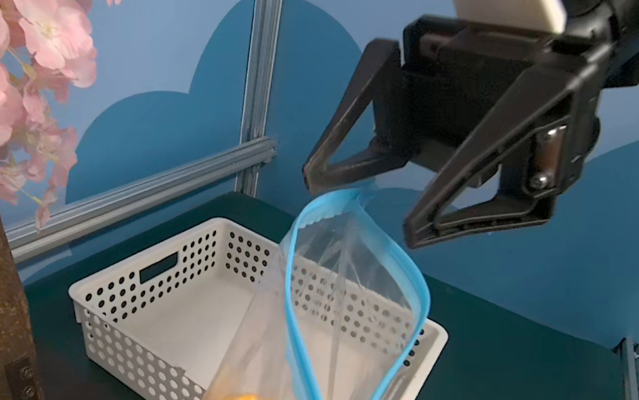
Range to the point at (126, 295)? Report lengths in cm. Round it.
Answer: 48
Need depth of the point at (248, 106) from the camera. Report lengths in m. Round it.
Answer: 0.84
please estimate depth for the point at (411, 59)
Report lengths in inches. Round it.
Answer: 10
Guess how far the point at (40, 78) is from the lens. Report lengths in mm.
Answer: 250
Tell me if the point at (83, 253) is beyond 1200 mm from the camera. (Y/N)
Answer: N
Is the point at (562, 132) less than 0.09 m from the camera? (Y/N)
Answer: N
